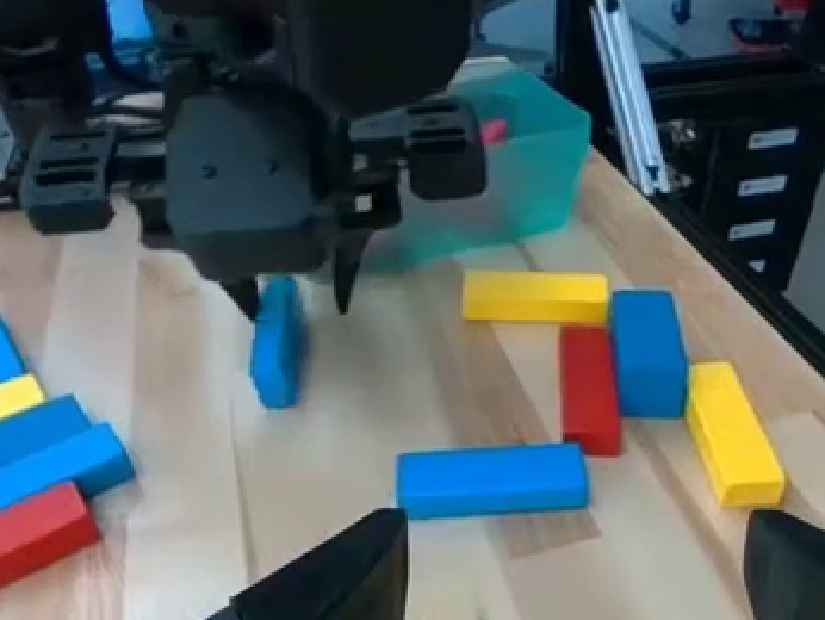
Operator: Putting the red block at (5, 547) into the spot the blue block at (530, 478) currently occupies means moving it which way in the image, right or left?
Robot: right
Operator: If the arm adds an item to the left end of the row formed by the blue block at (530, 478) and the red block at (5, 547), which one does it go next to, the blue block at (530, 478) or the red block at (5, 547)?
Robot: the red block
